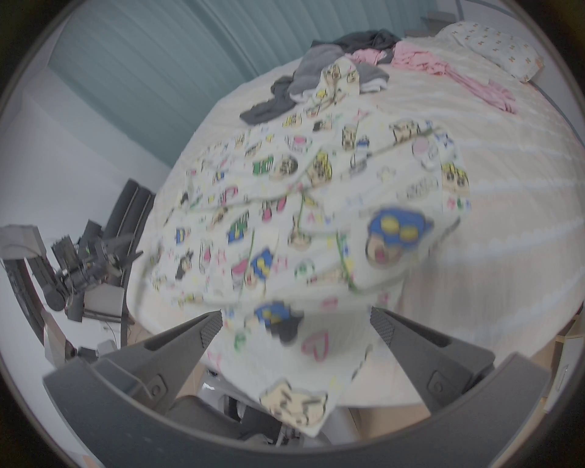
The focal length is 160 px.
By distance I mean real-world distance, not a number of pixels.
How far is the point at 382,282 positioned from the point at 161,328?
39.0cm

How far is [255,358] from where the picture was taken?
0.499 feet

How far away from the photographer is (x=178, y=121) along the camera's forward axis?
121.9 cm

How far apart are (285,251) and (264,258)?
2.9cm

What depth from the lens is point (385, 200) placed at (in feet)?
0.508

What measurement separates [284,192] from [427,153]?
0.203 metres

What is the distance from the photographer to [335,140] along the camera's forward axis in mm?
217

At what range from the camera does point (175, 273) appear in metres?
0.257

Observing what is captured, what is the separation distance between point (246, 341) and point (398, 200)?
235mm

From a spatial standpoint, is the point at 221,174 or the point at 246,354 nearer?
the point at 246,354

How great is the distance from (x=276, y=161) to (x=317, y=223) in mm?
149

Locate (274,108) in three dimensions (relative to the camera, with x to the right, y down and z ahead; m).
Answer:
(-0.042, -0.309, 0.321)

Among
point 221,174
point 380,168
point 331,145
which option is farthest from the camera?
point 221,174

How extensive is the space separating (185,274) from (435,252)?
0.351m

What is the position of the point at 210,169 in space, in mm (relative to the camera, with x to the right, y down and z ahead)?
(-212, -169, 367)

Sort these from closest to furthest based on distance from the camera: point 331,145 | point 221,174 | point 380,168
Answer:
point 380,168 → point 331,145 → point 221,174

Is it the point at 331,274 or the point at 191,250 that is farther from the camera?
the point at 191,250

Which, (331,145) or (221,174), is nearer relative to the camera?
(331,145)

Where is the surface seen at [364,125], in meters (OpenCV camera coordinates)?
(0.112, -0.167, 0.200)

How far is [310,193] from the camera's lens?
0.200 metres

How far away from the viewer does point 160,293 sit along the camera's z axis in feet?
0.866

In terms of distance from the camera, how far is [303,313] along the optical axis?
157 mm

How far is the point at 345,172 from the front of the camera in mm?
191
